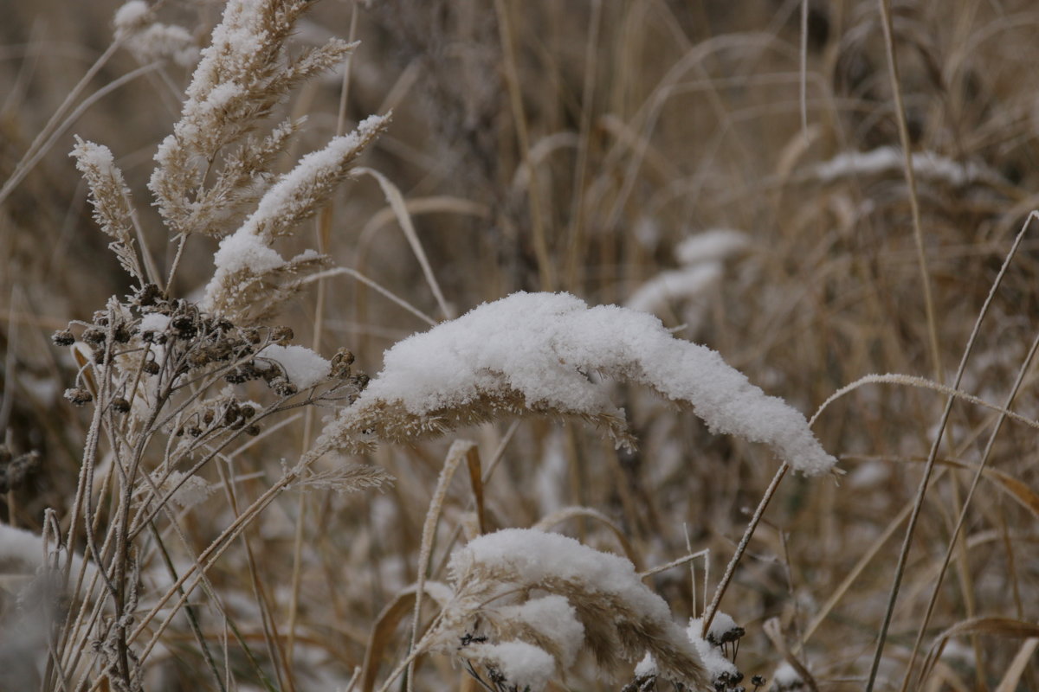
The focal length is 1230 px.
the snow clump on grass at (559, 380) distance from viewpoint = 41.7 cm
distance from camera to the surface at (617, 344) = 40.8 cm
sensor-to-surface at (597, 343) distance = 41.3 cm
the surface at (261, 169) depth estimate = 46.8 cm
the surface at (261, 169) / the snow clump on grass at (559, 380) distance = 14.6 cm
